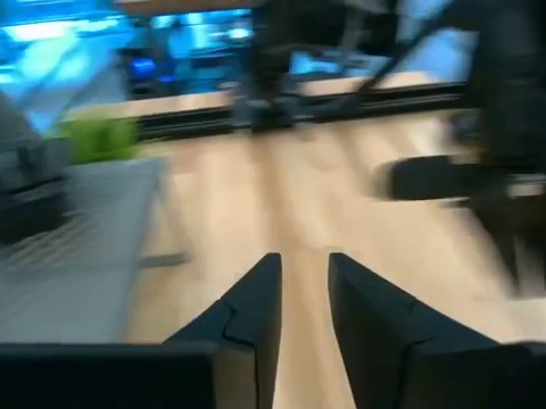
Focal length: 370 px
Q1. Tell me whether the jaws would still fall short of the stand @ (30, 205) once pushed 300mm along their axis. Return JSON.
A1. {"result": false}

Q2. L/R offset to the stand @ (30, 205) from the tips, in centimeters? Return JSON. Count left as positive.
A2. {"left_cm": 18}

